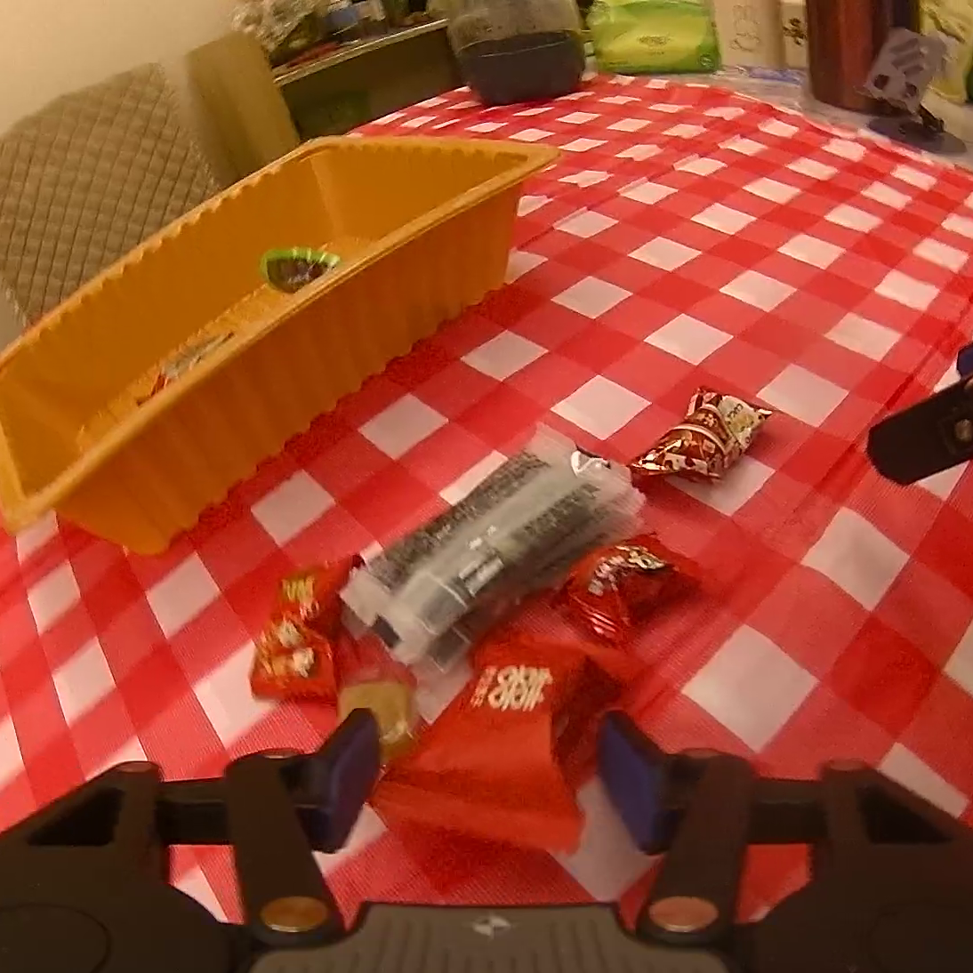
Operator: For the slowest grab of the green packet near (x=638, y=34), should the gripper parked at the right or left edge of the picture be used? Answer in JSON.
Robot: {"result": "left"}
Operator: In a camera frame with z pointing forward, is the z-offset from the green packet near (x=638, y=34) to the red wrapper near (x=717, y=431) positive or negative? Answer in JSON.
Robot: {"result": "negative"}
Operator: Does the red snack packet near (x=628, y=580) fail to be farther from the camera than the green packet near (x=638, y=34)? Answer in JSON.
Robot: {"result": "yes"}
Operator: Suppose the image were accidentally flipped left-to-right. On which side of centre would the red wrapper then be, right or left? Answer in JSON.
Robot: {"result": "left"}
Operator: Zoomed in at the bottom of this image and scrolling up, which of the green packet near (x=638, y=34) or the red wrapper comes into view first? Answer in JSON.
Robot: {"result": "the red wrapper"}
